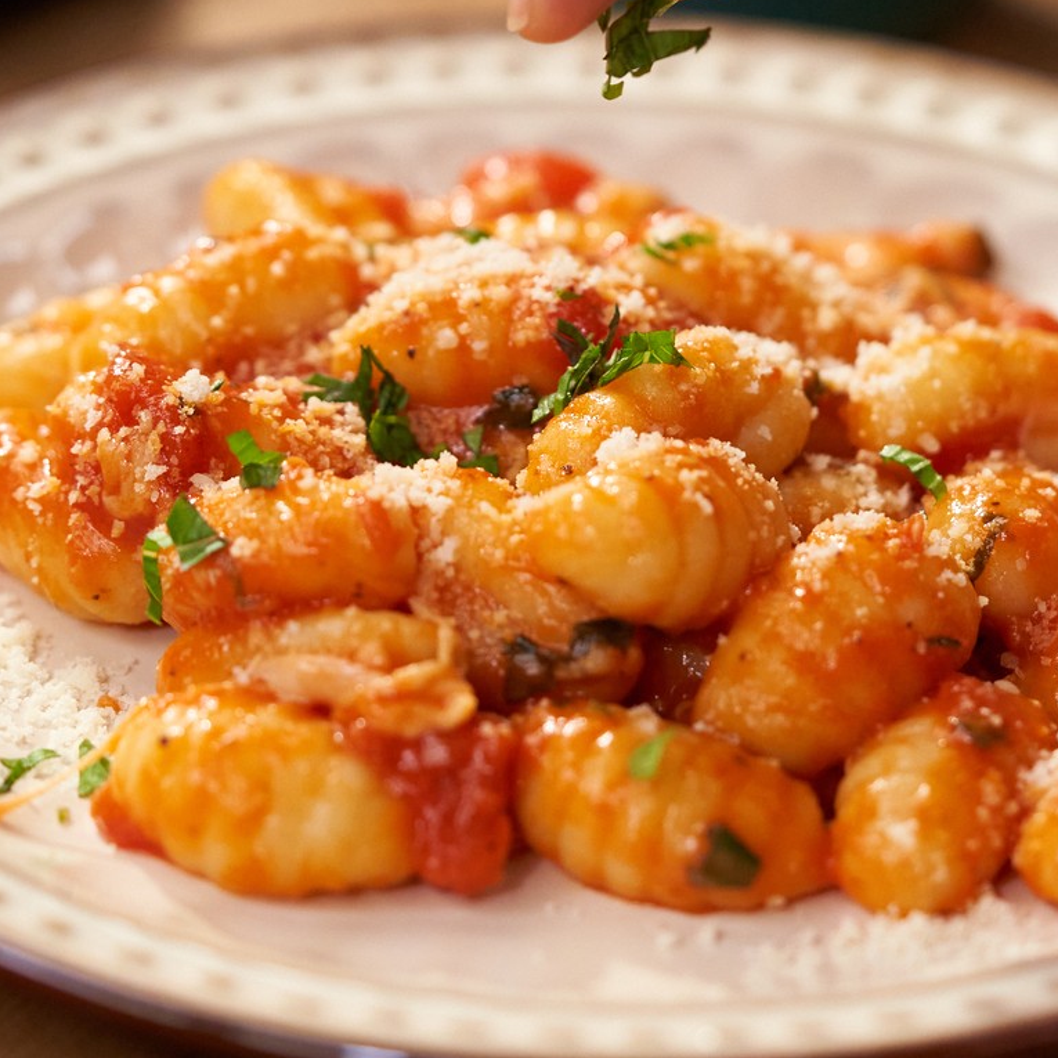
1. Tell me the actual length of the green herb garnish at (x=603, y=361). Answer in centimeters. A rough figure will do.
2 centimetres.
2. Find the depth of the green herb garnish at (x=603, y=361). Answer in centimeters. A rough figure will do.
38 centimetres.
